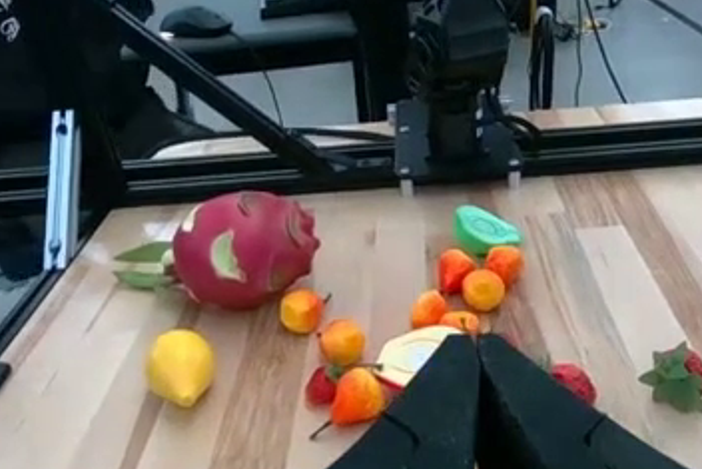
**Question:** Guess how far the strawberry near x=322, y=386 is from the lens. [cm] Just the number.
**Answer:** 41.0

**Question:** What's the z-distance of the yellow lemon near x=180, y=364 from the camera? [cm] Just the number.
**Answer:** 40.8

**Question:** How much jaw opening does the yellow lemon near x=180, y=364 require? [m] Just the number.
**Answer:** 0.039

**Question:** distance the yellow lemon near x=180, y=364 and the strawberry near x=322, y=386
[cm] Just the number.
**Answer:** 9.0

